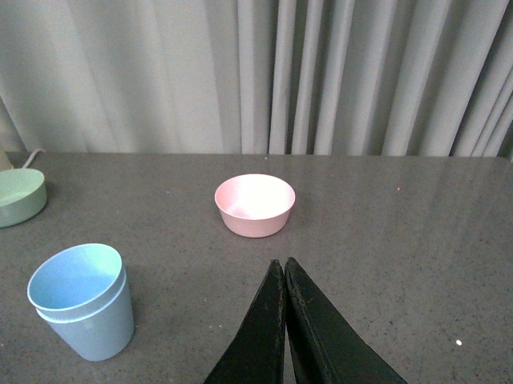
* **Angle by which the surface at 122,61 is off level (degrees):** 87
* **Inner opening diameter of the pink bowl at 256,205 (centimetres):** 11
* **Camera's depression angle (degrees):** 32
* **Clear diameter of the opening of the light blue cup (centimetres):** 7
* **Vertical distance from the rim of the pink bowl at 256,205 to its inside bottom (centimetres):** 4
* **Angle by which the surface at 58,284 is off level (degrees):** 75
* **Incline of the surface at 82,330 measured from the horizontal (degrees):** 84
